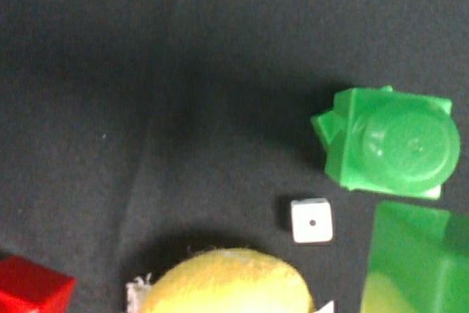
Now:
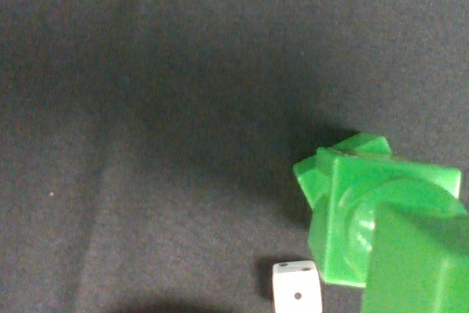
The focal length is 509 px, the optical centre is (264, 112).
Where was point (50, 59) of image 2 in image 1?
[105, 20]
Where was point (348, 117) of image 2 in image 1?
[359, 77]
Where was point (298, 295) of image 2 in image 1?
[313, 222]
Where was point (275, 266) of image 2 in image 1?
[292, 201]
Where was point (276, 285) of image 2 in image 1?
[294, 214]
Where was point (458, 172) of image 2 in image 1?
[449, 101]
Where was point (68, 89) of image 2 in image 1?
[120, 47]
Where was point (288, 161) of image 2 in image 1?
[306, 113]
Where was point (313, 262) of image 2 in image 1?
[324, 198]
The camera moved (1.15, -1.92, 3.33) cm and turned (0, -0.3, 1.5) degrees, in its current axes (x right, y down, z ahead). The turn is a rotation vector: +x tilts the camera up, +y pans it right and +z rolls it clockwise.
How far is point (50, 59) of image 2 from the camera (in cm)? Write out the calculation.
Match in image 1: (105, 20)
Lens distortion: small
With the camera's turn undone = (105, 20) rotated by (0, 0.3, -1.5) degrees = (106, 24)
Parallax in x = 106 - 50 = 56 px
Pixels from centre = 106 - 264 = -158 px
Depth = (focal length * move right - pixels from centre * move ahead) / parallax = (509 * 1.15 - (-158) * 3.33) / 56 = (585.35 - (-526.14)) / 56 = 1111.49 / 56 = 19.8 cm
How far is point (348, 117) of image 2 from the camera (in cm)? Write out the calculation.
Match in image 1: (359, 77)
Lens distortion: small
With the camera's turn undone = (359, 77) rotated by (0, 0.3, -1.5) degrees = (361, 74)
Parallax in y = 74 - 117 = -43 px
Pixels from centre = 74 - 112 = -38 px
Depth = (focal length * move down - pixels from centre * move ahead) / parallax = (509 * (-1.92) - (-38) * 3.33) / (-43) = (-977.28 - (-126.54)) / (-43) = -850.74 / (-43) = 19.8 cm
